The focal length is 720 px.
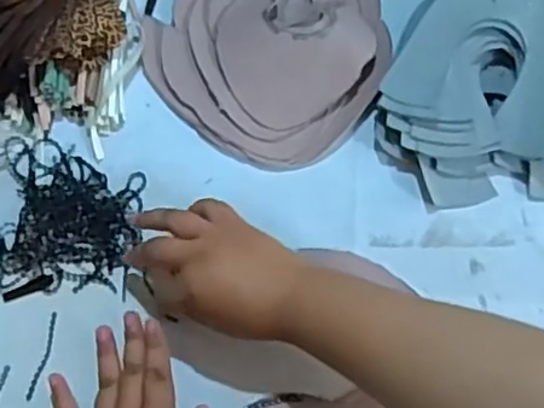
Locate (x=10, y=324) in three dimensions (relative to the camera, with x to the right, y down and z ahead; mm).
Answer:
(-220, 101, 595)

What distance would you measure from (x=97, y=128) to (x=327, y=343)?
11.92 inches

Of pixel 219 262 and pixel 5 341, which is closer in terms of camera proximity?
pixel 219 262

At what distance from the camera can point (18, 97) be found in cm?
65.0

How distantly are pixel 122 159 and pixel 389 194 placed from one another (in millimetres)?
245

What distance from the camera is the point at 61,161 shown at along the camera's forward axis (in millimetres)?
651

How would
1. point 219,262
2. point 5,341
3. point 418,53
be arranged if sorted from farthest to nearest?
1. point 418,53
2. point 5,341
3. point 219,262

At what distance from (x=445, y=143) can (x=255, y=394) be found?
0.267 metres

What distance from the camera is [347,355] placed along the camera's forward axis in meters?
0.493

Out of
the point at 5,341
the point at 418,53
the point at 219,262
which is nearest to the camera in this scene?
the point at 219,262

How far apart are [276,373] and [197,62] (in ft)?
0.963

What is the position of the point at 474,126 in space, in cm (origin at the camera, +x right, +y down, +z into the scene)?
(17.3, -6.9, 64.2)

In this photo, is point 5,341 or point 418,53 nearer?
point 5,341

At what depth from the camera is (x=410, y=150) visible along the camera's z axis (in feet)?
2.125

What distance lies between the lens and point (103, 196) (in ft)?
2.066

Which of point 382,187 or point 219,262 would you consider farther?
point 382,187

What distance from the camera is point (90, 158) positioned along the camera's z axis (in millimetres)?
656

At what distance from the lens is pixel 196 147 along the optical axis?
66.6 centimetres

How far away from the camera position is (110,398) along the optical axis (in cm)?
55.8

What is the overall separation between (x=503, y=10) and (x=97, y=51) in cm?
36.8

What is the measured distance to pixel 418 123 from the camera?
2.105 ft

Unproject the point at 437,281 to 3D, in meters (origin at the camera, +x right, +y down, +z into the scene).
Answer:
(0.136, 0.064, 0.633)

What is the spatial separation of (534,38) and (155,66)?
1.134ft
